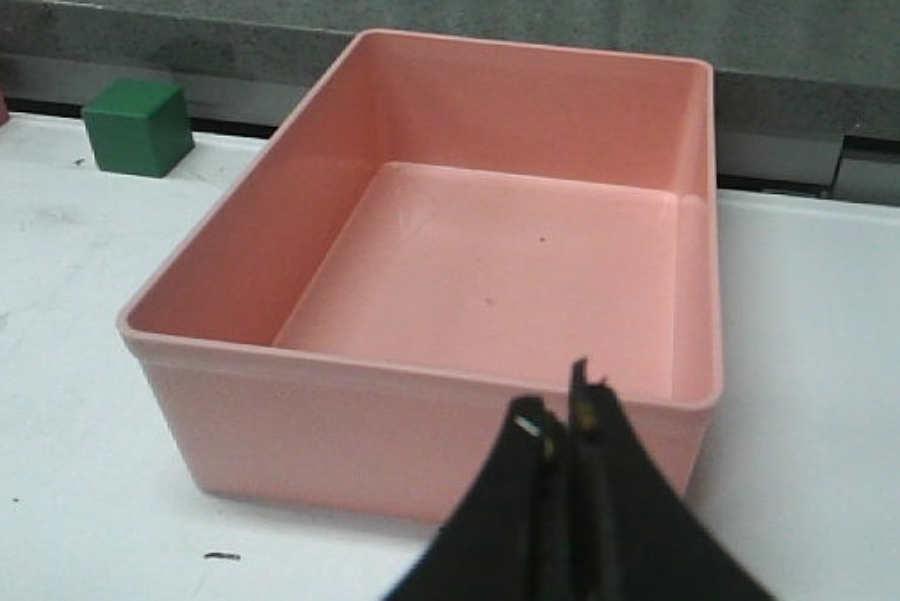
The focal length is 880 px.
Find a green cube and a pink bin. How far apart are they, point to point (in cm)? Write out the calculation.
Green cube: pixel (136, 120), depth ≈ 59.6 cm
Pink bin: pixel (473, 214), depth ≈ 59.2 cm
Gap in the image plane ≈ 23.6 cm
Depth gap = 59.6 - 59.2 = 0.4 cm
Distance = √(gap in the image plane² + depth gap²) = √(23.6² + 0.4²) = 23.6 cm
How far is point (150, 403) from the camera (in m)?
0.447
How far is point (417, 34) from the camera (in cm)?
59.0
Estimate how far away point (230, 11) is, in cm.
63.4
